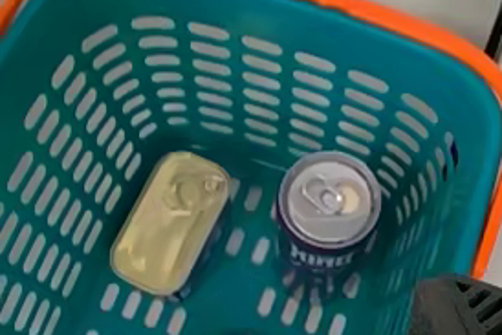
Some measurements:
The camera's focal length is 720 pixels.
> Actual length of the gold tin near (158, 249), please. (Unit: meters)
Around 0.102 meters.
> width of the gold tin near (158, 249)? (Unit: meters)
Around 0.055 meters.
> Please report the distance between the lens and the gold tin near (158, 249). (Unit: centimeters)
Around 48.4 centimeters.
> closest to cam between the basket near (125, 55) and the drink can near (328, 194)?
The drink can.
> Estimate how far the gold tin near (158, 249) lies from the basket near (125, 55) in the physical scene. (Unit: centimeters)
Around 12.9 centimeters.
